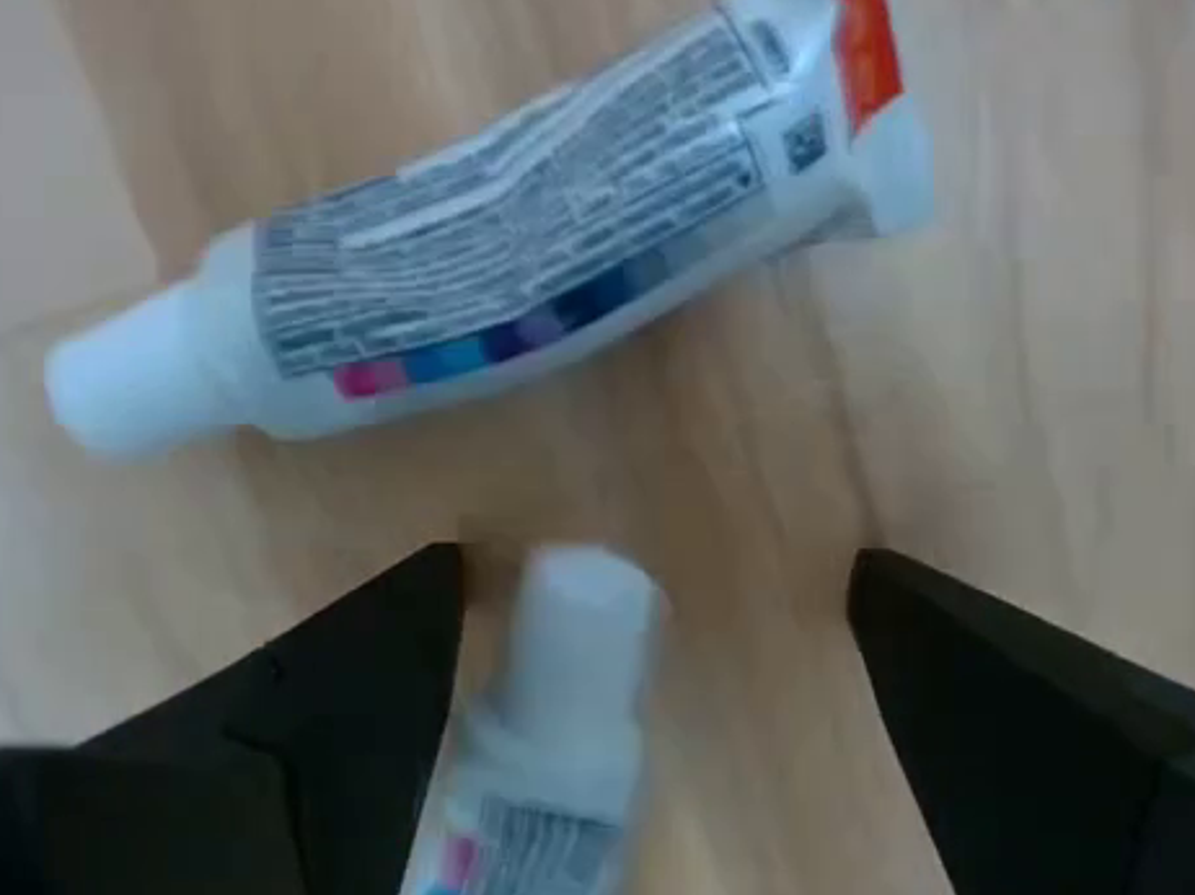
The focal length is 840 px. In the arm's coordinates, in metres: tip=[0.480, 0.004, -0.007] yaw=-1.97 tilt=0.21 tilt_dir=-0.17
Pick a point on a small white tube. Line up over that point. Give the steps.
Small white tube: at (541, 720)
Where the gripper would land: (663, 569)
Error right in the image ≈ -0.015 m
Error up in the image ≈ -0.016 m
Image right, in the arm's axes = (cos(yaw), sin(yaw)) = (cos(-1.97), sin(-1.97)) = (-0.389, -0.921)
Image up, in the arm's axes = (-sin(yaw), cos(yaw)) = (0.921, -0.389)
Move = error right * image right + error up * image up = -0.015 * (-0.389, -0.921) + (-0.016) * (0.921, -0.389) = (-0.009, 0.020) m
Goal = tip + move = (0.480, 0.004) + (-0.009, 0.020) = (0.471, 0.024) m
Distance to move = sqrt((-0.009)^2 + 0.020^2) = 0.022 m
Already lined up (within 0.02 m)? 0.022 >= 0.02, so no
